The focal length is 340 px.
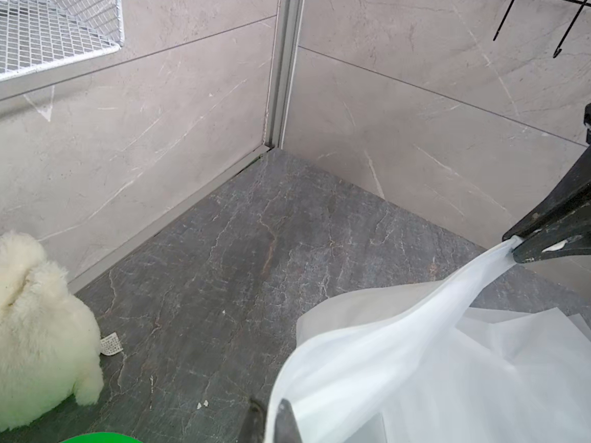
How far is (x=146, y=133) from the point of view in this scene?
1.510ft

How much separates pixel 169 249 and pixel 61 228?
140mm

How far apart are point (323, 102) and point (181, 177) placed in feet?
1.059

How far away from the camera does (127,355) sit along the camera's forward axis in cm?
37.1

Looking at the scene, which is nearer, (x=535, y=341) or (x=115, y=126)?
(x=115, y=126)

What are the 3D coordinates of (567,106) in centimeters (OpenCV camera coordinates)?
(38.9, -15.4, 53.3)

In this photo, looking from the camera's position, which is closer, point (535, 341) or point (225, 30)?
point (535, 341)

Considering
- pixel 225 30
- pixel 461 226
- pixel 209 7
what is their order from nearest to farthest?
pixel 209 7 < pixel 225 30 < pixel 461 226

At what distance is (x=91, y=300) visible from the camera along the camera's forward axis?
1.348ft

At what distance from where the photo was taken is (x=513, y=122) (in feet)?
1.881

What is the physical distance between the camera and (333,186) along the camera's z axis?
67.5 centimetres

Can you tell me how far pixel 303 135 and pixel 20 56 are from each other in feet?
1.958

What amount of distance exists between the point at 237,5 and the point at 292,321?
1.450 ft

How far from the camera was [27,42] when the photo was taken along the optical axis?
0.712ft

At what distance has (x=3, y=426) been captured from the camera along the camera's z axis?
0.277 m

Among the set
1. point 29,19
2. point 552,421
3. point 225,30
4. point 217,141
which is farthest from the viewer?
point 217,141

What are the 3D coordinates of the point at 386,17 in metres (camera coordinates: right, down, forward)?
(0.146, -0.312, 0.584)

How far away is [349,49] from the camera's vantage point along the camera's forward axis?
2.089 feet

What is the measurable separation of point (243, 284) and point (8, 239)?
26.8cm

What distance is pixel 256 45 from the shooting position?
609 mm

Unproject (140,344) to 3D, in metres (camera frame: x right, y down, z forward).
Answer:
(-0.182, 0.134, 0.384)

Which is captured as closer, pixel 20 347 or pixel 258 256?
pixel 20 347

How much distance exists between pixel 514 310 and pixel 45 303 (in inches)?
23.57
